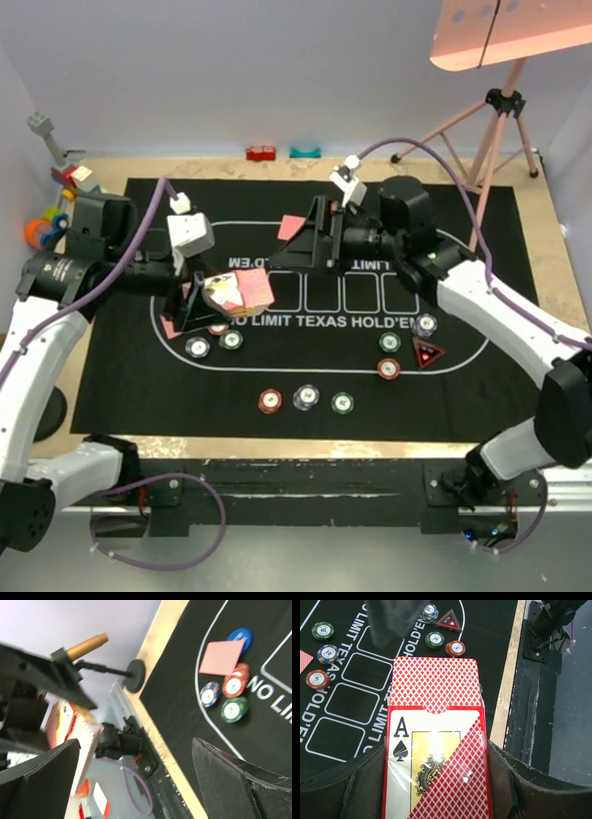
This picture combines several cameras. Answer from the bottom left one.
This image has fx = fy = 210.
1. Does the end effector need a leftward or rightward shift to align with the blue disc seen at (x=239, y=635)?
Confirmed: right.
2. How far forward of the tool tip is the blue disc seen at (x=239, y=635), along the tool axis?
About 271 mm.
